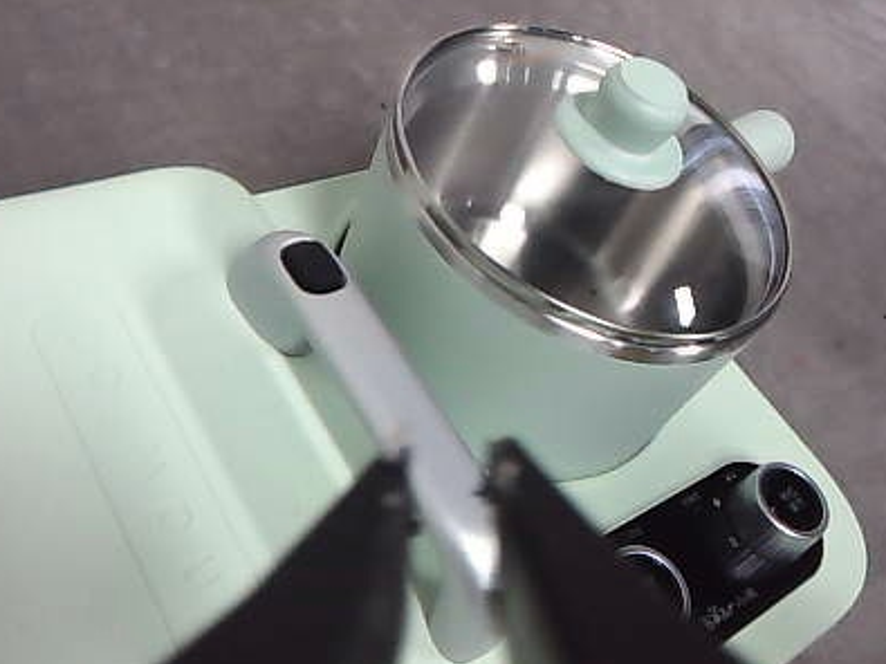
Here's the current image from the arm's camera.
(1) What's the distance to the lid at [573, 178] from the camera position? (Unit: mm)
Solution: approximately 354mm
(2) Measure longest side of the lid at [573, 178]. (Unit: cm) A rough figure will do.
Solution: approximately 15cm
